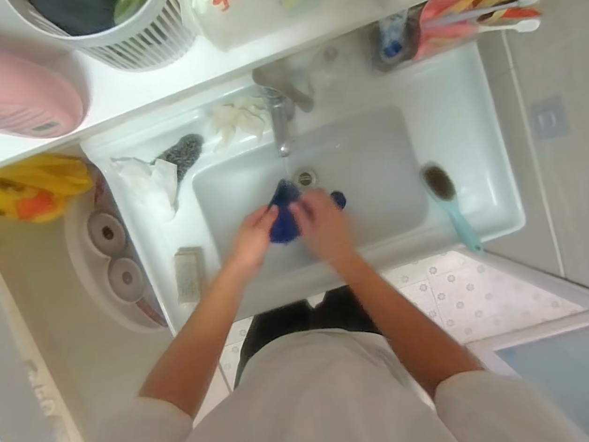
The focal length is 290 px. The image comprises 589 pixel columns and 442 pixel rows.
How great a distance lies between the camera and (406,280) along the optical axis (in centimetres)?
142.0

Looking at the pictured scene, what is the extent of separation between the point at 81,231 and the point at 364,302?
24.64 inches

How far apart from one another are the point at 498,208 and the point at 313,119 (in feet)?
1.41

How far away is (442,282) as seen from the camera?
141.7 cm

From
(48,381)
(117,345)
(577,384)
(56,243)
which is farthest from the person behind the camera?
(577,384)

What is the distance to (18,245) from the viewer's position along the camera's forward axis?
26.76 inches

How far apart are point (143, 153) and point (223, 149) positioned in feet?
0.55

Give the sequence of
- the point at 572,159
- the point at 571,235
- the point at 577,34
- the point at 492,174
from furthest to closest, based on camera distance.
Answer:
the point at 492,174 > the point at 571,235 > the point at 572,159 > the point at 577,34

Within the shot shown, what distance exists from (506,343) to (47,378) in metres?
1.75

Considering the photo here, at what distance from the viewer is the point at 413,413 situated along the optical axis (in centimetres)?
29.5

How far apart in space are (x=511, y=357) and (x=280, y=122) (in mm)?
1455

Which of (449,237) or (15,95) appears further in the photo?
(449,237)

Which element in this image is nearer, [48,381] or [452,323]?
[48,381]

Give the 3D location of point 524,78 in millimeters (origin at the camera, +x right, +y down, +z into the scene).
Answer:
(409, -254, 516)

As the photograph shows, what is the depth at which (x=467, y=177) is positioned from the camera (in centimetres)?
63.4

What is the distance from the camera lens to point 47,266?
2.429ft

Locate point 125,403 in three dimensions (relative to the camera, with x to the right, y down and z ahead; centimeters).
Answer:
(-19.5, 21.0, 33.4)

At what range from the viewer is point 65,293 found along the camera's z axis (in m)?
0.78

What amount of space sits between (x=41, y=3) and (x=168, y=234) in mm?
490

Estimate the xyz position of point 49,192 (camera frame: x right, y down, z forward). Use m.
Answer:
(-0.495, -0.057, 0.585)

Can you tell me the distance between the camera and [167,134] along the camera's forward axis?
23.77 inches

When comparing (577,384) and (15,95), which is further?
(577,384)

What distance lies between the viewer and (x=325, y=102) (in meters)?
0.61
